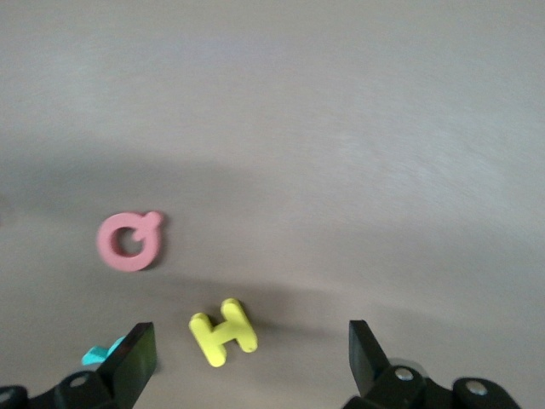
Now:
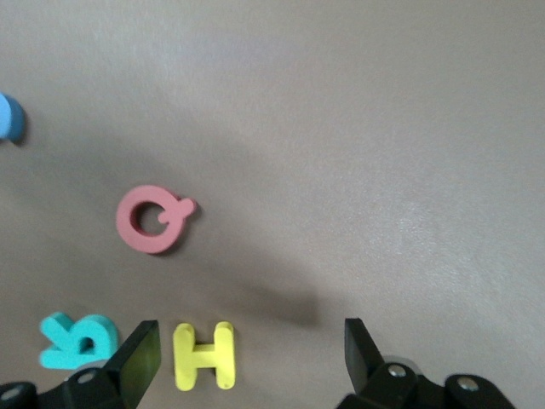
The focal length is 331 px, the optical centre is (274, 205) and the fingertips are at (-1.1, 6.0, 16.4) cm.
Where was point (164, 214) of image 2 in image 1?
[138, 232]
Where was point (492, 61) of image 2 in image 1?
out of view
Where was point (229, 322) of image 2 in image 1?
[232, 298]
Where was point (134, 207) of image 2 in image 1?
[110, 236]
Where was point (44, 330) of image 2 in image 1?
[87, 364]
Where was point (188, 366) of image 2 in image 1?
[213, 345]
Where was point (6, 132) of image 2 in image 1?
out of view
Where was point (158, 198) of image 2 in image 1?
[128, 222]
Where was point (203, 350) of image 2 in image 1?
[220, 328]
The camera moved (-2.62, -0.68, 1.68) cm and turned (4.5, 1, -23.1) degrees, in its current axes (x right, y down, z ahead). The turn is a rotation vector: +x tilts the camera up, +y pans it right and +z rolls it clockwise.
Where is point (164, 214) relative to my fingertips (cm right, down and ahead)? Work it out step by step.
Same point in image 1: (138, 232)
Lens distortion: small
Without the rotation = (138, 232) rotated by (-4.5, -1, 23.1) degrees = (126, 200)
Shift in x = 126 - 164 = -38 px
Pixels from centre = 126 - 274 = -148 px
Depth = (focal length * move right - pixels from centre * move ahead) / shift = (331 * (-2.62) - (-148) * 1.68) / (-38) = (-867.22 - (-248.64)) / (-38) = -618.58 / (-38) = 16.3 cm
Right of the camera = (x - centre x) * depth / focal length = (164 - 274) * 16.3 / 331 = -5.4 cm
Down from the camera = (y - centre y) * depth / focal length = (214 - 205) * 16.3 / 331 = 0.4 cm
Offset = (right, down, depth) - fingertips = (-5.4, 0.4, 16.3) - (-1.1, 6.0, 16.4) = (-4.3, -5.6, -0.1) cm
Would the fingertips close on that exact spot? no
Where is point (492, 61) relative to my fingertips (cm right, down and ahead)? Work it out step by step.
Same point in image 1: out of view, so can't triangulate
Estimated depth ≈ 16.5 cm
Right of the camera ≈ 11.0 cm
Down from the camera ≈ -7.3 cm
Offset = (right, down, depth) - fingertips = (11.0, -7.3, 16.5) - (-1.1, 6.0, 16.4) = (12.1, -13.3, 0.1) cm
Would the fingertips close on that exact spot? no
